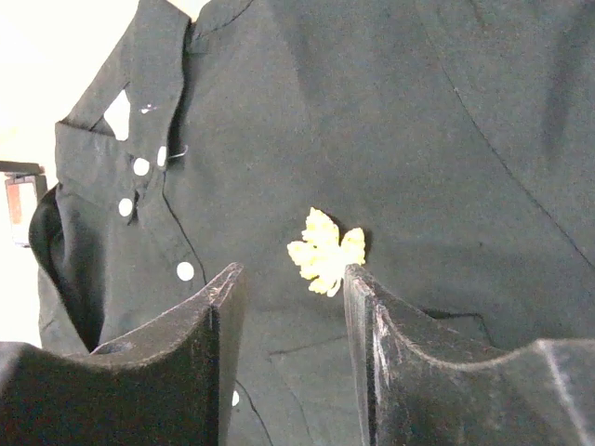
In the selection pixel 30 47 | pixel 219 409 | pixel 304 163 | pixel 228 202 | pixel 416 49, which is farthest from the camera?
pixel 30 47

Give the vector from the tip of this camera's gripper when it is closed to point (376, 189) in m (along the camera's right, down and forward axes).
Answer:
(0.035, -0.032, 0.022)

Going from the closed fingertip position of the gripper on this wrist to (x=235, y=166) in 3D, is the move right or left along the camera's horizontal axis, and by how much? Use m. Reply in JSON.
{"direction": "left", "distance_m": 0.032}

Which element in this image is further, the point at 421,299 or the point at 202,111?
the point at 202,111

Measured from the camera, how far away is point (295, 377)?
0.212m

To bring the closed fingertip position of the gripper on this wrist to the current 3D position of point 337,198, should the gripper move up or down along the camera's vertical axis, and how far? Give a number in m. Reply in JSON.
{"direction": "up", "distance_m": 0.029}

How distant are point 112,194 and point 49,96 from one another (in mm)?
132

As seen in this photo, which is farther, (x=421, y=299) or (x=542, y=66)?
(x=421, y=299)

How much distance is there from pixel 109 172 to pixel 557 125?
0.266m

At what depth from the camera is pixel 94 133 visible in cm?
29.0

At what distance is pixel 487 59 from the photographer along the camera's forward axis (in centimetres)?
13.1

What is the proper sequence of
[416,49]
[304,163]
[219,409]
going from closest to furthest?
[219,409] < [416,49] < [304,163]

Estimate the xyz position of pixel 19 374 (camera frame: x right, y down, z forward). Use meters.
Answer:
(-0.024, 0.013, 0.034)

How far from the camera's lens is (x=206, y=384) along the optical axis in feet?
0.281

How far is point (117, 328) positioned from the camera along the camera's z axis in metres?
0.289

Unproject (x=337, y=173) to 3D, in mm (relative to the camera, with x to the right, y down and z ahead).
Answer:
(18, -22, 182)

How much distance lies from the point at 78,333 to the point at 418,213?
0.266 meters

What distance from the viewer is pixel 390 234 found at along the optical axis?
0.171m

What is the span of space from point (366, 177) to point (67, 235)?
0.247 meters

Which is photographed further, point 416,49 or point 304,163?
point 304,163

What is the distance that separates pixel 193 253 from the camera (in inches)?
9.59

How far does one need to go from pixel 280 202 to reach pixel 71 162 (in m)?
0.198

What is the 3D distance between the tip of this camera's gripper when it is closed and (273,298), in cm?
6.8

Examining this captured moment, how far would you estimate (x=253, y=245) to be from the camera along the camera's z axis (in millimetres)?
217

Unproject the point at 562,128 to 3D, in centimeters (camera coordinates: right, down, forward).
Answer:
(8.1, -2.9, 12.2)

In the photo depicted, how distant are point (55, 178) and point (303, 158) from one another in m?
0.269

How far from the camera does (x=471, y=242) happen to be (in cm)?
14.8
